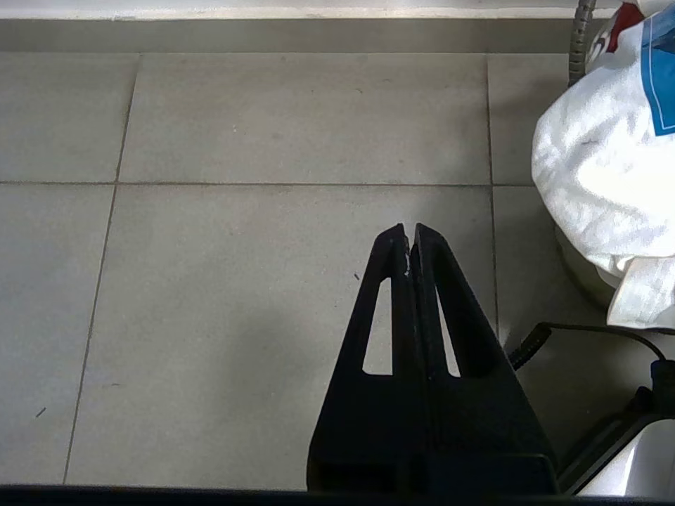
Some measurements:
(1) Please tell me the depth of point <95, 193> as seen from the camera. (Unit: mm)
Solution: Around 754 millimeters.
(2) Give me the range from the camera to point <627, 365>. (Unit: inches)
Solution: Around 23.5 inches.
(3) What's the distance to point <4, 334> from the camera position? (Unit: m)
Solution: Around 0.708 meters.
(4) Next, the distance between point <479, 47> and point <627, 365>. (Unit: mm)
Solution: Around 539 millimeters.
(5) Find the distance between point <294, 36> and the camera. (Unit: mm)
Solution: Around 742 millimeters.
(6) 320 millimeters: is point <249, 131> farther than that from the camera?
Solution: Yes.
